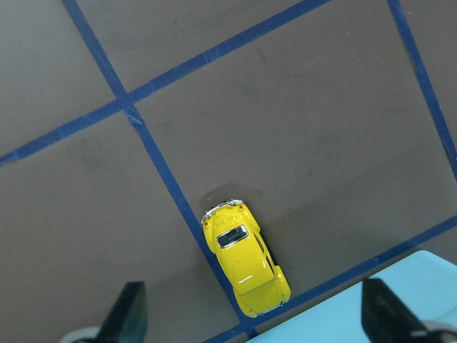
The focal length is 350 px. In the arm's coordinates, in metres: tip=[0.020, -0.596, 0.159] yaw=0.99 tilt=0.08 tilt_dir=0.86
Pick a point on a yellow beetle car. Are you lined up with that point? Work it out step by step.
Yellow beetle car: pixel (234, 239)
Where the gripper would land: (225, 205)
Offset right in the image ~ 0.005 m
Offset up in the image ~ -0.023 m
Image right, in the arm's axes = (cos(yaw), sin(yaw)) = (cos(0.99), sin(0.99)) = (0.549, 0.836)
Image up, in the arm's axes = (-sin(yaw), cos(yaw)) = (-0.836, 0.549)
Move = offset right * image right + offset up * image up = 0.005 * (0.549, 0.836) + (-0.023) * (-0.836, 0.549) = (0.022, -0.008) m
New position = tip + move = (0.020, -0.596) + (0.022, -0.008) = (0.042, -0.604) m
Length of the move = sqrt(0.022**2 + (-0.008)**2) = 0.023 m
Lined up (within 0.02 m)? 0.023 >= 0.02, so no
